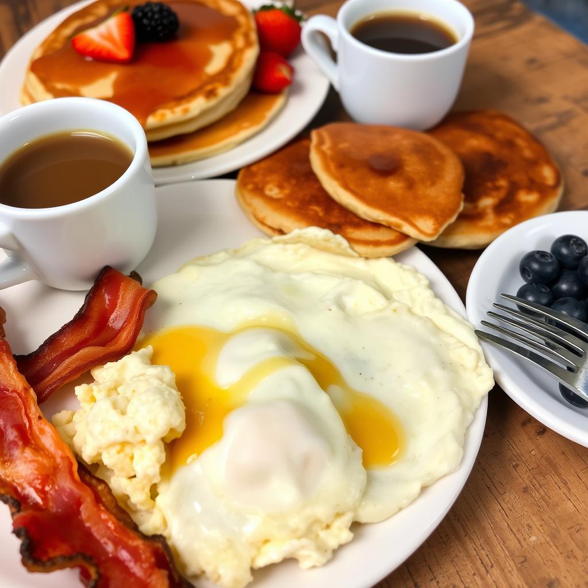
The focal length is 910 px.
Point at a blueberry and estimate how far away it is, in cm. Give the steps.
Position in the image: (539, 267)
Edges: (518, 266), (559, 268)
Span in pixels = √((559 - 518)² + (268 - 266)²) = 41 px
Real span ≈ 2.0 cm
Distance from the camera = focal length · real span / span in pixels = 910 · 2.0 / 41 = 44.4 cm
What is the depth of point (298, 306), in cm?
42.3
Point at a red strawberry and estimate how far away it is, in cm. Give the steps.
Position in the image: (108, 40)
Edges: (75, 49), (134, 31)
Span in pixels = √((134 - 75)² + (49 - 31)²) = 62 px
Real span ≈ 3.4 cm
Distance from the camera = focal length · real span / span in pixels = 910 · 3.4 / 62 = 49.9 cm
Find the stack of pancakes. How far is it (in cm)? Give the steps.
Position in the image: (406, 184)
Edges: (236, 193), (559, 174)
Span in pixels = √((559 - 236)² + (193 - 174)²) = 324 px
Real span ≈ 17.1 cm
Distance from the camera = focal length · real span / span in pixels = 910 · 17.1 / 324 = 48.0 cm
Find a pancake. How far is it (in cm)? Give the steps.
Position in the image: (307, 204)
Edges: (242, 170), (404, 250)
Span in pixels = √((404 - 242)² + (250 - 170)²) = 181 px
Real span ≈ 9.4 cm
Distance from the camera = focal length · real span / span in pixels = 910 · 9.4 / 181 = 47.3 cm
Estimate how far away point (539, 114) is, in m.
0.570
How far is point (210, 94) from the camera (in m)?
0.490
